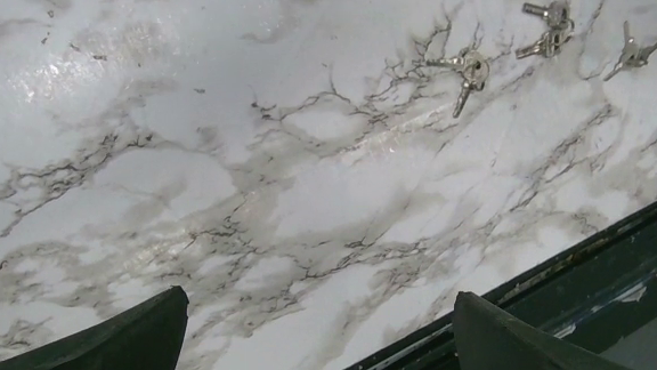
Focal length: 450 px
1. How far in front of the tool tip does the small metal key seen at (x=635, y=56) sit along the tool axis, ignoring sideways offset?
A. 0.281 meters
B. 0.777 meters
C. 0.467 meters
A.
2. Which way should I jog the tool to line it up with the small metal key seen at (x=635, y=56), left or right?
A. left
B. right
B.
